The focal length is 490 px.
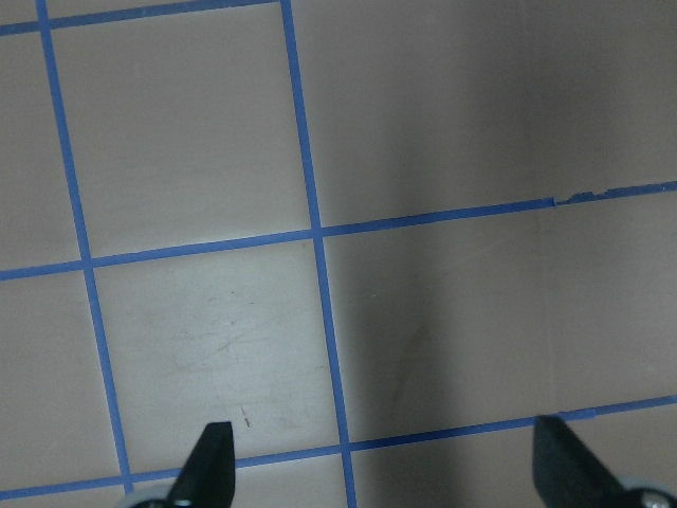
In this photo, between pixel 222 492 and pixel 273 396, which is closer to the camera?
pixel 222 492

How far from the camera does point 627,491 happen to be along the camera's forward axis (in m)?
0.11

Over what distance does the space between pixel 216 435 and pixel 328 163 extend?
403 millimetres

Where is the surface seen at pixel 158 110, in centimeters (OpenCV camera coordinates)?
(-18.6, -14.8, 49.8)

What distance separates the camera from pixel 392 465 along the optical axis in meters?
0.55

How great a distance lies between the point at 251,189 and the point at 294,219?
0.05m

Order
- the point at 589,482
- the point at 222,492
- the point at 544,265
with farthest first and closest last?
1. the point at 544,265
2. the point at 222,492
3. the point at 589,482

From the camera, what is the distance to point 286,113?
0.50 m

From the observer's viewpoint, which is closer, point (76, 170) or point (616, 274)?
point (76, 170)

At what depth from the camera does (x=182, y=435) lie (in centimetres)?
53.5

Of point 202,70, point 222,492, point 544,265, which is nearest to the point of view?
point 222,492

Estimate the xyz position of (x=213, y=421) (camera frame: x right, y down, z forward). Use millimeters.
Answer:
(-140, 181, 535)

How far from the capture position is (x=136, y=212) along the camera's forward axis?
50.8 cm

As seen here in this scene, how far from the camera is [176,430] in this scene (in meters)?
0.53

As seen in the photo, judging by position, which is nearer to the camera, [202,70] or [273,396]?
[202,70]

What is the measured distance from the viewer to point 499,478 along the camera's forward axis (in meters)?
0.55

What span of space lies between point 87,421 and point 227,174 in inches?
12.13

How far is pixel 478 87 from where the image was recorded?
507 mm

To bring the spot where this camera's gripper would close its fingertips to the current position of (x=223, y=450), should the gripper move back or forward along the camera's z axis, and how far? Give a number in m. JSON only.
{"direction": "back", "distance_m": 0.026}

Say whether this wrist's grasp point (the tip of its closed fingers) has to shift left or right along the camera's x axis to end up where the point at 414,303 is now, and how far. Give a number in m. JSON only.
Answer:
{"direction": "right", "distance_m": 0.066}

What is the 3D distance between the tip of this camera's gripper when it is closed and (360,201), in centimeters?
37.4

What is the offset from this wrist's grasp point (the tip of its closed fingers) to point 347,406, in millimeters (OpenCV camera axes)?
(-6, 108, 379)

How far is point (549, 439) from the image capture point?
134 mm

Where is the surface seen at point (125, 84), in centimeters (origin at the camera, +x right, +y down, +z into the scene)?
(-21.8, -17.3, 49.4)

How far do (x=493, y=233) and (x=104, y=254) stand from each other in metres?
0.41

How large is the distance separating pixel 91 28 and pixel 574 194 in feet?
1.72

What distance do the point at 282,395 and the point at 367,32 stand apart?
0.39m
